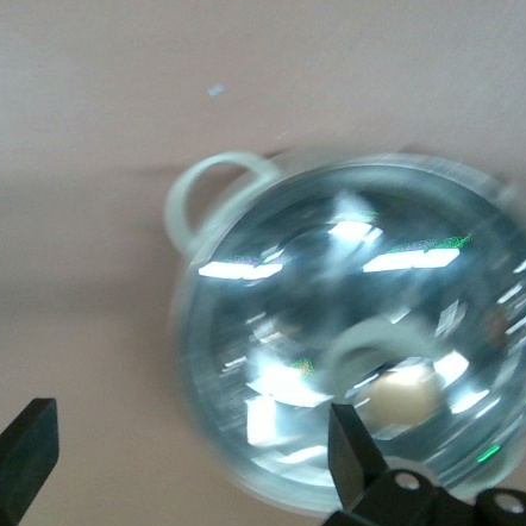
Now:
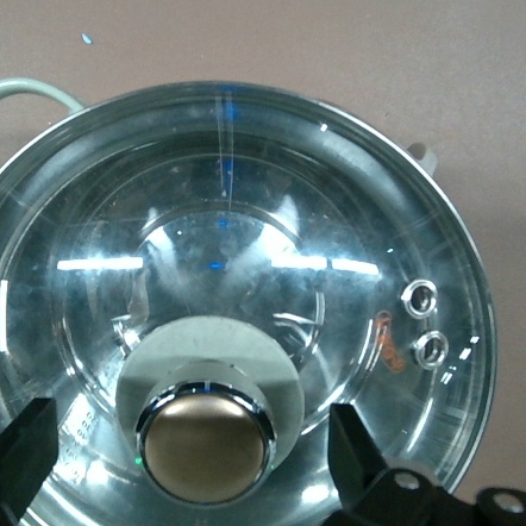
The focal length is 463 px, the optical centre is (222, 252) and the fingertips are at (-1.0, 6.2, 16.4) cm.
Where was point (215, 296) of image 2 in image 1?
[370, 303]
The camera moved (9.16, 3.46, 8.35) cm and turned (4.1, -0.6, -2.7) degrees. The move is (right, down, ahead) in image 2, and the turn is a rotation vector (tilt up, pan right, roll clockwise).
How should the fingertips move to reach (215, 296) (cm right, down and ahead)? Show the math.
Same point in image 1: (370, 303)
Lens distortion: small
With the camera's turn undone = (370, 303) rotated by (-4.1, 0.6, 2.7) degrees = (374, 344)
Shift in x = 374 - 215 = 159 px
Pixels from centre = 374 - 222 = 152 px
Depth = (focal length × move right - pixels from centre × move ahead) / shift = (463 × 9.16 - 152 × 8.35) / 159 = (4241.08 - 1269.2) / 159 = 2971.88 / 159 = 18.7 cm
Right of the camera = (x - centre x) × depth / focal length = (215 - 222) × 18.7 / 463 = -0.3 cm
Down from the camera = (y - centre y) × depth / focal length = (296 - 252) × 18.7 / 463 = 1.8 cm
Offset = (right, down, depth) - fingertips = (-0.3, 1.8, 18.7) - (-1.0, 6.2, 16.4) = (0.7, -4.4, 2.3) cm
Between the fingers? no
